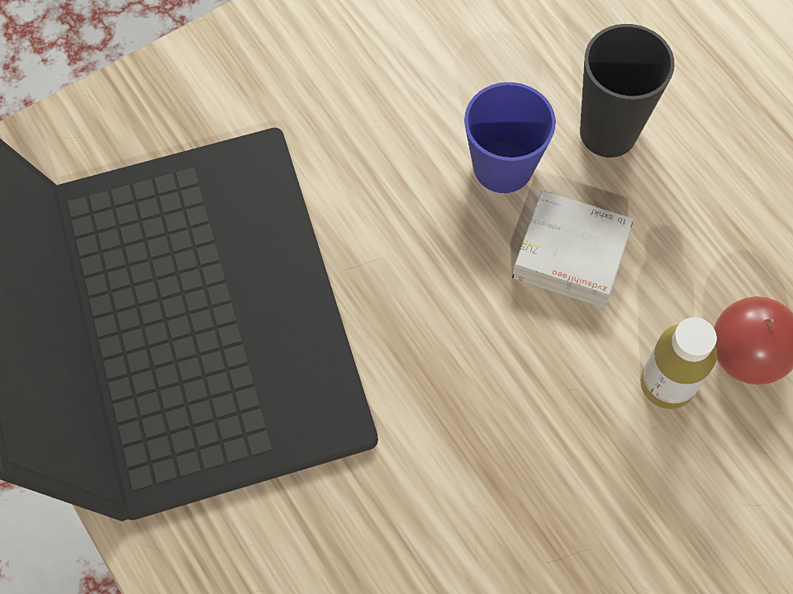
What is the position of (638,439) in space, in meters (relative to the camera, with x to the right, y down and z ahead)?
(0.192, 0.113, 0.973)

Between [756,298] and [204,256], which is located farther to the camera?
[204,256]

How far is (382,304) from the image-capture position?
1.020m

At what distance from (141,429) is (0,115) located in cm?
112.2

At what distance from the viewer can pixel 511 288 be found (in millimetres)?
1025

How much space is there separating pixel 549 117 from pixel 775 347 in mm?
257

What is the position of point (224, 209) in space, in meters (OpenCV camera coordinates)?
(-0.146, -0.074, 1.042)

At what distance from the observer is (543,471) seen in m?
0.963

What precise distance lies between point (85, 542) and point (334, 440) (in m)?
0.824

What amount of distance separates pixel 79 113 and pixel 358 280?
0.985 ft

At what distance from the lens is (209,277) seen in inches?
40.02

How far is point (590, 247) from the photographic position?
3.309 ft

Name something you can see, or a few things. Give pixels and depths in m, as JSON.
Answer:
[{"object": "box", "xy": [572, 248], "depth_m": 1.008}]

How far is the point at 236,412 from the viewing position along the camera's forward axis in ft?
3.187

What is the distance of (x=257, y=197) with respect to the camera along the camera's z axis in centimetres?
104.7

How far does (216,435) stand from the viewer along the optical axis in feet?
3.159

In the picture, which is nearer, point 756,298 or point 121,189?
point 756,298

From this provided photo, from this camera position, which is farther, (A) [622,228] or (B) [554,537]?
(A) [622,228]
